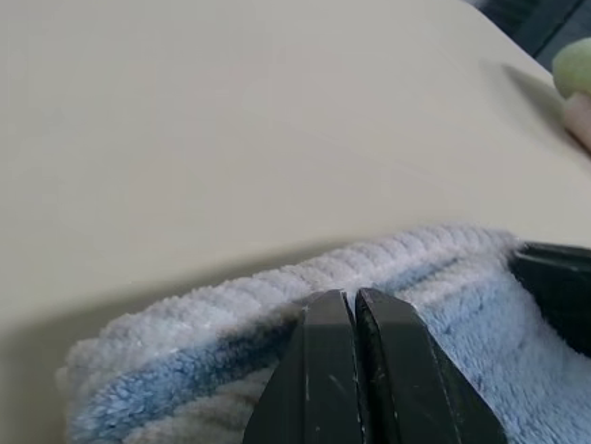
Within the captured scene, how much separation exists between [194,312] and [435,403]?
0.04m

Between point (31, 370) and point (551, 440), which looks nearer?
point (31, 370)

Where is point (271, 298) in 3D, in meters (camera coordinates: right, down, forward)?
(-0.005, 0.015, 0.104)

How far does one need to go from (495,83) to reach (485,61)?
51 mm

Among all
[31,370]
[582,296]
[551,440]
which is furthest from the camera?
[582,296]

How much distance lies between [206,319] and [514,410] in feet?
0.24

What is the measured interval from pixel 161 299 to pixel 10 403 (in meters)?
0.03

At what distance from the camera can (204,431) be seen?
7.7 centimetres

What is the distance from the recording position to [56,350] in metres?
0.09

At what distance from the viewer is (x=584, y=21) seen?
3.189 feet

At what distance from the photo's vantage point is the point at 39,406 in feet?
0.26

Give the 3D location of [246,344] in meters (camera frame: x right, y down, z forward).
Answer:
(-0.009, 0.022, 0.094)

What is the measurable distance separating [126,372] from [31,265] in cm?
3.4

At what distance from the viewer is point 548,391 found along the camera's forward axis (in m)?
0.13

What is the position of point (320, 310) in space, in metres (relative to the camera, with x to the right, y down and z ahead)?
(0.004, 0.016, 0.093)

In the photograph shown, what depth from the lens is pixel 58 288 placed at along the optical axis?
97mm

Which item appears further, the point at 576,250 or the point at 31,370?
the point at 576,250

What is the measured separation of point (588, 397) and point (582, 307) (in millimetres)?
26

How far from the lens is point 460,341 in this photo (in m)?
0.12

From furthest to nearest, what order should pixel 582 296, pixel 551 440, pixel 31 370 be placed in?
1. pixel 582 296
2. pixel 551 440
3. pixel 31 370

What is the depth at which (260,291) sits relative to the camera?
0.10 meters

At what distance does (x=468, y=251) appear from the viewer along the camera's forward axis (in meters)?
0.15

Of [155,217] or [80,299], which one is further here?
[155,217]
